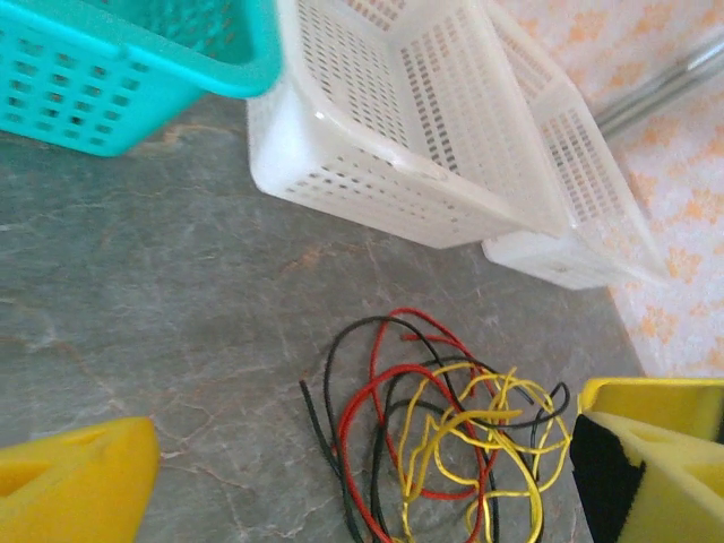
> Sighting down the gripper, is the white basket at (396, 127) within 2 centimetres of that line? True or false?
false
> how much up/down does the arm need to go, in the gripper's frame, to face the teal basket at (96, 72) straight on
up by 6.7 centimetres
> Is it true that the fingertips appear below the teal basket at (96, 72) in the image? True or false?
true
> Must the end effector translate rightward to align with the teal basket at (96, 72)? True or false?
false
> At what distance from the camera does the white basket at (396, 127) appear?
44.5 centimetres
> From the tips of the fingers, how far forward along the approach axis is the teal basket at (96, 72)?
11.0 centimetres
